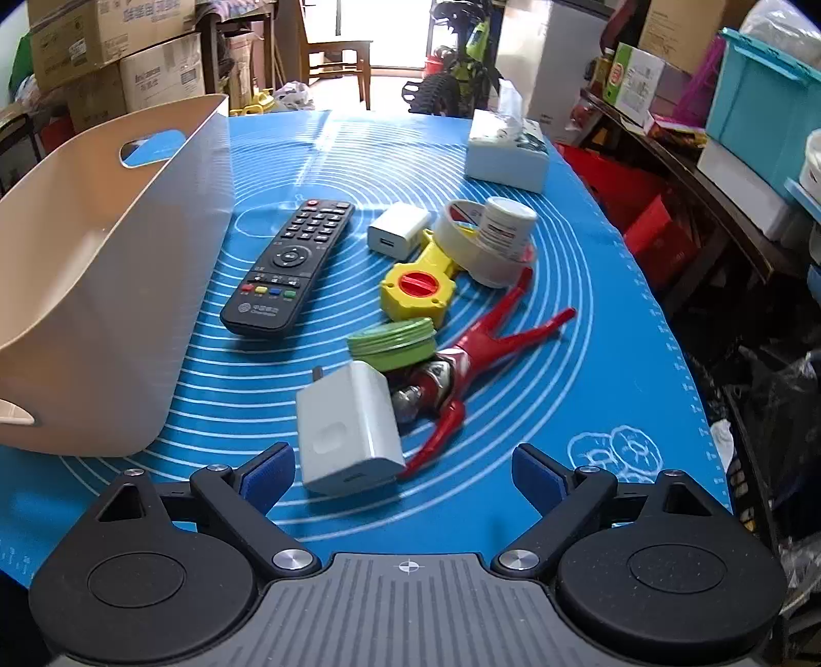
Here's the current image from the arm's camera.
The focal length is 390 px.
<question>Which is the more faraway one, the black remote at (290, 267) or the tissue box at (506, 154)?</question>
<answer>The farther one is the tissue box.</answer>
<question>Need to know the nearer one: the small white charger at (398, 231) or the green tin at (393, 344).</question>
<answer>The green tin is nearer.</answer>
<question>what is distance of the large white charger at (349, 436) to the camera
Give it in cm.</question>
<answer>Approximately 16.1 cm.</answer>
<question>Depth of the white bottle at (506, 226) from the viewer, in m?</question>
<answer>Estimated at 0.239 m.</answer>
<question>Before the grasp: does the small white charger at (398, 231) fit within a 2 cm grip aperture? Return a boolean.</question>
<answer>false</answer>
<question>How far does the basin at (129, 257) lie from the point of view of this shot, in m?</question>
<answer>That's 0.132 m.</answer>
